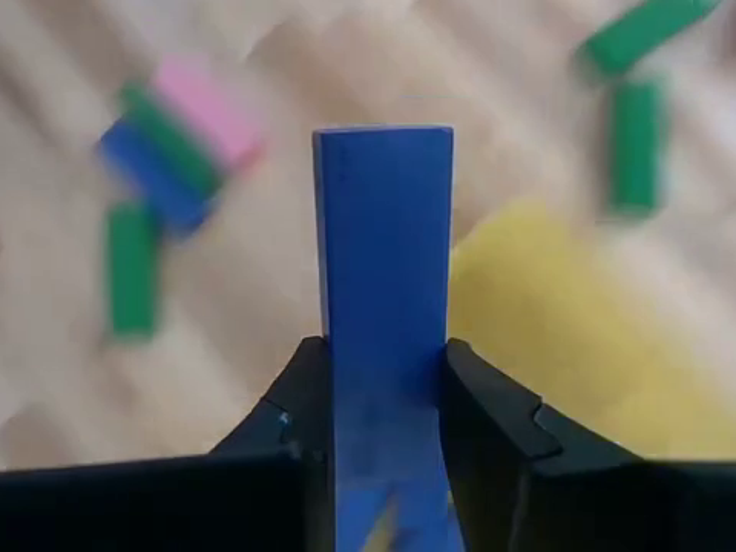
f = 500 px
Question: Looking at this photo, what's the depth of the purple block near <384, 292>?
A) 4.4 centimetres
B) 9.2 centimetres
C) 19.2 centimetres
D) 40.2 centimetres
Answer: B

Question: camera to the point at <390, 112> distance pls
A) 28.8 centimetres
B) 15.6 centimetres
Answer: A

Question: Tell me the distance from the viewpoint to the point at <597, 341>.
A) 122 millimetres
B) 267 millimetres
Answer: B

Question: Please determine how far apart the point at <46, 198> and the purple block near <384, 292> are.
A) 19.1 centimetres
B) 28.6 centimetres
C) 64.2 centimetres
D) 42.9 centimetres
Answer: B

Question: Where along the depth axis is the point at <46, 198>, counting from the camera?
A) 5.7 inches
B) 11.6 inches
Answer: B

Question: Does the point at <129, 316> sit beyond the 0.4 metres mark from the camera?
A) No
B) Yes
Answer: A

